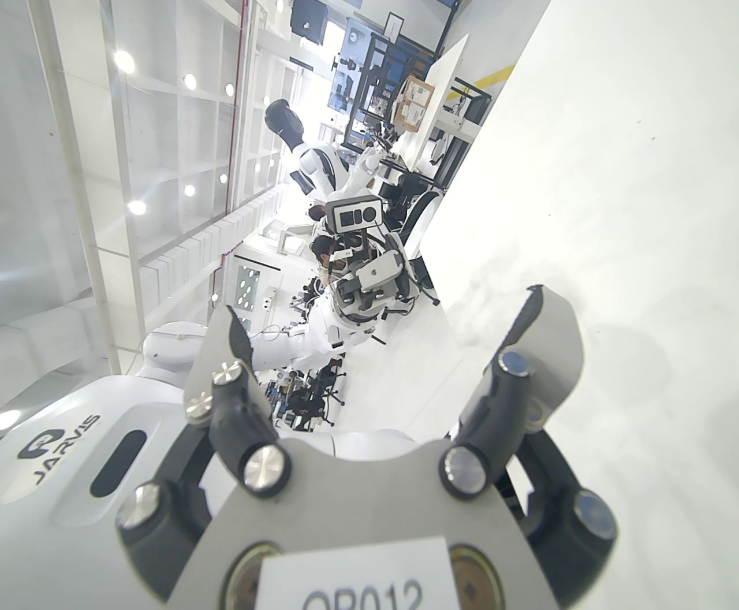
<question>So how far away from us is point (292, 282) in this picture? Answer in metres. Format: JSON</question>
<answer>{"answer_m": 4.65}</answer>
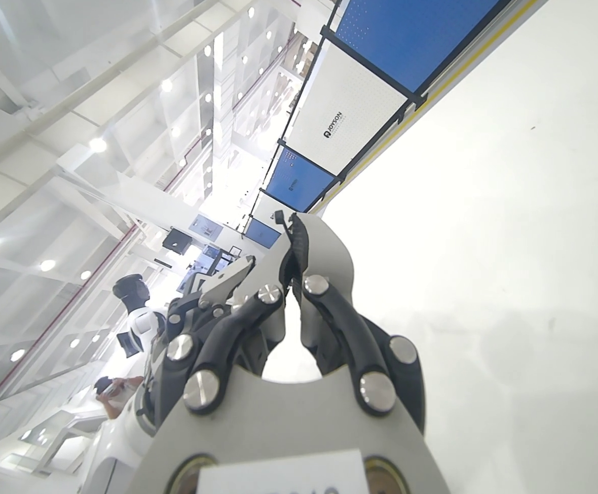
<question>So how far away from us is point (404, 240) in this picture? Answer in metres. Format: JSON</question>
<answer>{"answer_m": 0.29}</answer>
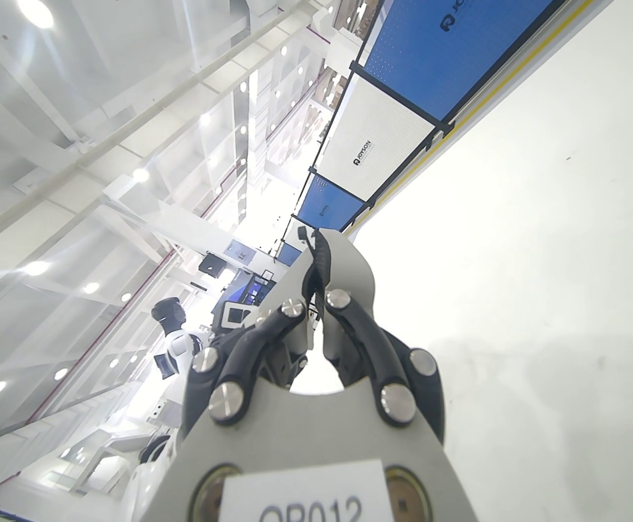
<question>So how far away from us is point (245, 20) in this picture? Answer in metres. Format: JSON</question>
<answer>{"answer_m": 3.80}</answer>
